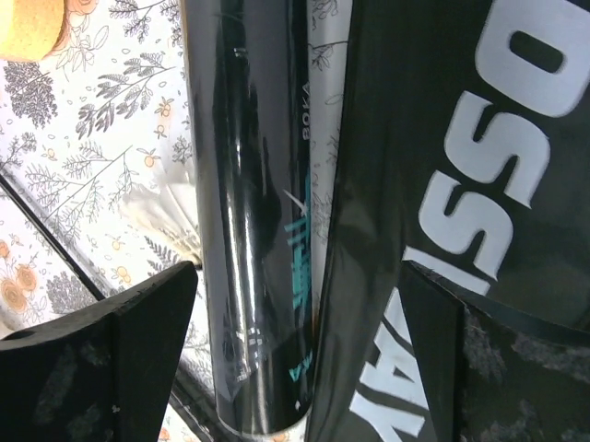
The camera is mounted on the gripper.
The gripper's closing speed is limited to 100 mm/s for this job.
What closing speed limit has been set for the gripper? The gripper's closing speed limit is 100 mm/s.
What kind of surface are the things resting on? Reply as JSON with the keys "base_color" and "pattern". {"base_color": "white", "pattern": "plants and leaves"}
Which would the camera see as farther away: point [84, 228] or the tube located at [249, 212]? point [84, 228]
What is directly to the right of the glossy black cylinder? A black item with large white letters
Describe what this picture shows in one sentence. A glossy black tube lies beside a black item with large white letters on a patterned cloth, with a white feathery object and a thin black rod to the left and two dark gripper fingers at the bottom.
